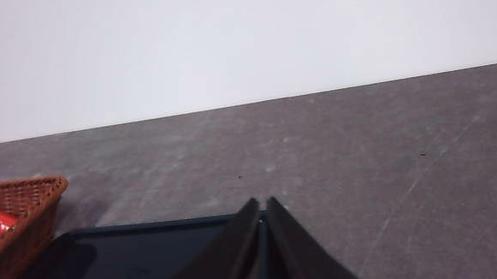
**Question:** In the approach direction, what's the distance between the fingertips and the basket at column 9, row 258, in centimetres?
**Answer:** 18.4 cm

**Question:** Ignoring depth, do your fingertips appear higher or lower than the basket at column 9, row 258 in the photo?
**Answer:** higher

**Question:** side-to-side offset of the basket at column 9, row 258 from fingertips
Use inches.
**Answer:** 9.2 in to the left

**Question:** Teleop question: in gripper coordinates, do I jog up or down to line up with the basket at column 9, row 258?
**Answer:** down

